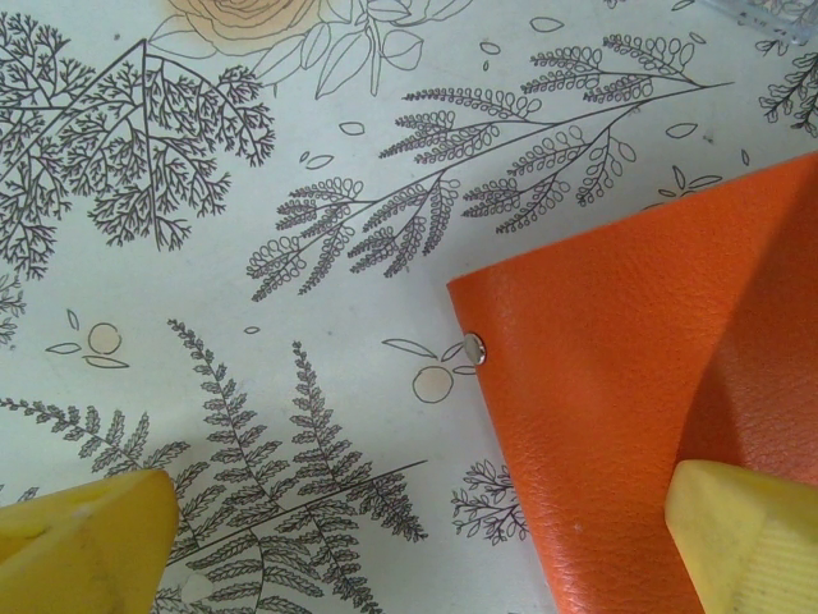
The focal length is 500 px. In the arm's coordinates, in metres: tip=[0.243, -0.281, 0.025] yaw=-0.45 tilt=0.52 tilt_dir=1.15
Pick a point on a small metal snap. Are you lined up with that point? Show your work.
Small metal snap: pixel (474, 343)
Going straight down, the gripper lands at: (423, 473)
Offset right in the image ≈ 0.010 m
Offset up in the image ≈ 0.027 m
Image right, in the arm's axes = (cos(yaw), sin(yaw)) = (cos(-0.45), sin(-0.45)) = (0.900, -0.435)
Image up, in the arm's axes = (-sin(yaw), cos(yaw)) = (0.435, 0.900)
Move = offset right × image right + offset up × image up = 0.010 × (0.900, -0.435) + 0.027 × (0.435, 0.900) = (0.021, 0.020) m
New position = tip + move = (0.243, -0.281) + (0.021, 0.020) = (0.264, -0.261) m
Length of the move = √(0.021² + 0.020²) = 0.029 m
Lined up (within 0.02 m)? 0.029 ≥ 0.02, so no
